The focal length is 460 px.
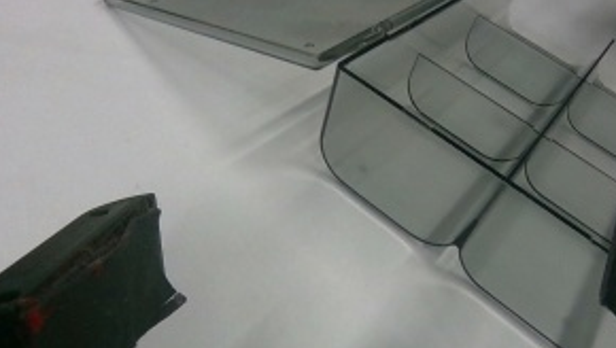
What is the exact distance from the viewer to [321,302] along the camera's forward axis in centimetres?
13.8

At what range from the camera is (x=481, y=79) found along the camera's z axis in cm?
23.4

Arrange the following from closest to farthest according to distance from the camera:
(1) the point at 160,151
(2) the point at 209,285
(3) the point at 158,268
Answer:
(3) the point at 158,268 → (2) the point at 209,285 → (1) the point at 160,151

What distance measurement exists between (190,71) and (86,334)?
0.15 meters

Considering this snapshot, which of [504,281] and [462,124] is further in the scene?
[462,124]

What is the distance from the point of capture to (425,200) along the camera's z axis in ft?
0.48

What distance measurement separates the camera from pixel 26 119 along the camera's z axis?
6.52 inches

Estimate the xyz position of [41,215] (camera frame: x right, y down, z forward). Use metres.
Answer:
(-0.079, 0.013, 0.142)

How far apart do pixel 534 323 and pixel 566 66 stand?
17.9 cm

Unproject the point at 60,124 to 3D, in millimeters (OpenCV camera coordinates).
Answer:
(-85, -17, 167)

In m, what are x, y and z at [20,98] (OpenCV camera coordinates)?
(-0.101, -0.026, 0.171)

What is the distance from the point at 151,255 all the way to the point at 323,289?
0.224 ft

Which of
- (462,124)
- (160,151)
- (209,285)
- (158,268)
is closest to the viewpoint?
(158,268)

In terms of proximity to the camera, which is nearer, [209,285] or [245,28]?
[209,285]

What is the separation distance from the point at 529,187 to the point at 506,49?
0.11 metres

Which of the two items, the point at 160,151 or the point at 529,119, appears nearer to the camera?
the point at 160,151

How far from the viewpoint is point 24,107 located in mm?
169

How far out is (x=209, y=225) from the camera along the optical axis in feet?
0.49

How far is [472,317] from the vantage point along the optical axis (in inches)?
5.67

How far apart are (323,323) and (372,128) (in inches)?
2.42

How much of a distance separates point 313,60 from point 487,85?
121 millimetres

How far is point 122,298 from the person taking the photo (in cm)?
7.5

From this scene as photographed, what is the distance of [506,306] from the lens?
0.15 metres
